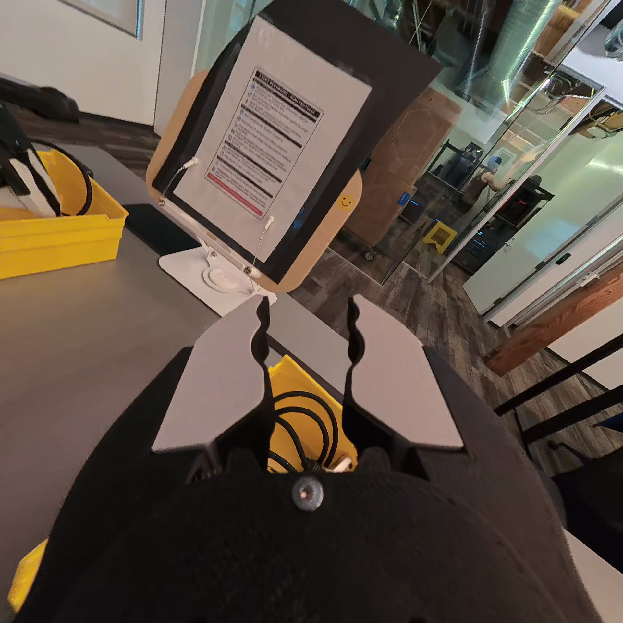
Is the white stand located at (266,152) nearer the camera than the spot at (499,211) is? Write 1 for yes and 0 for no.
1
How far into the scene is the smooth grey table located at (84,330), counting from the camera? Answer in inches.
Its depth is about 14.7 inches.
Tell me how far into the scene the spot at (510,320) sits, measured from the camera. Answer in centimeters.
Depth: 359.5 centimeters.
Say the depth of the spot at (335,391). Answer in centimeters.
51.5 centimeters or so.
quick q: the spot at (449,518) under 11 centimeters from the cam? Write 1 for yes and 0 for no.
1
